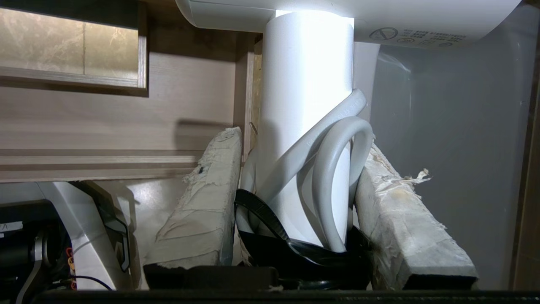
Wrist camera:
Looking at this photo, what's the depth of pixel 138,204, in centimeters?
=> 95.6 cm from the camera.
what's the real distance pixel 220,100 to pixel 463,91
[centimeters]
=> Straight line: 78.2 cm.
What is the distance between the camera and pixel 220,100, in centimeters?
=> It's about 78.0 cm away.
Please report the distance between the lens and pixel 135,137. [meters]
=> Approximately 0.698 m.
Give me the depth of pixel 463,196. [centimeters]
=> It's roughly 90.5 cm from the lens.
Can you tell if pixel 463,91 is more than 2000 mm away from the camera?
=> No
